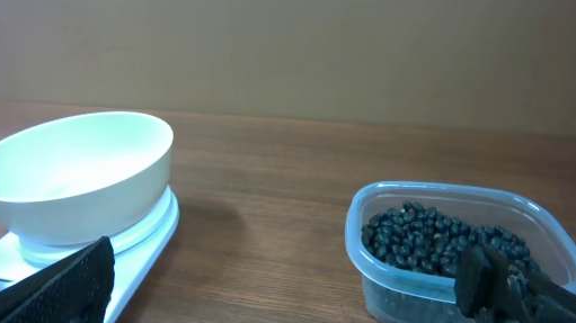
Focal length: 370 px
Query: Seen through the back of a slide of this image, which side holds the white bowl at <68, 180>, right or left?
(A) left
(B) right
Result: B
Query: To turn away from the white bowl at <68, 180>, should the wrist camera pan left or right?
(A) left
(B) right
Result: B
